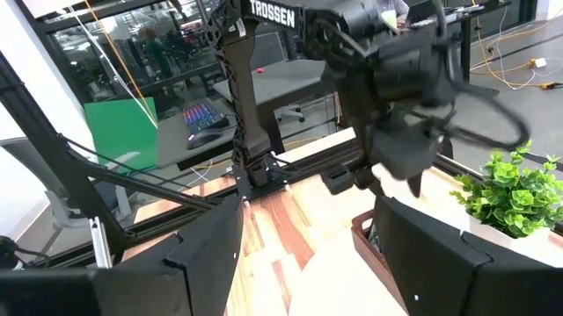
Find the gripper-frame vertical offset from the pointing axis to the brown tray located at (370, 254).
You'd move 0.228 m down.
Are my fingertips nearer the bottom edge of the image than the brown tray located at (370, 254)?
No.
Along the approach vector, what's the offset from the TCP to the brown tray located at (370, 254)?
0.251 m or so.
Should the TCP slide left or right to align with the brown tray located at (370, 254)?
It's right for the brown tray located at (370, 254).
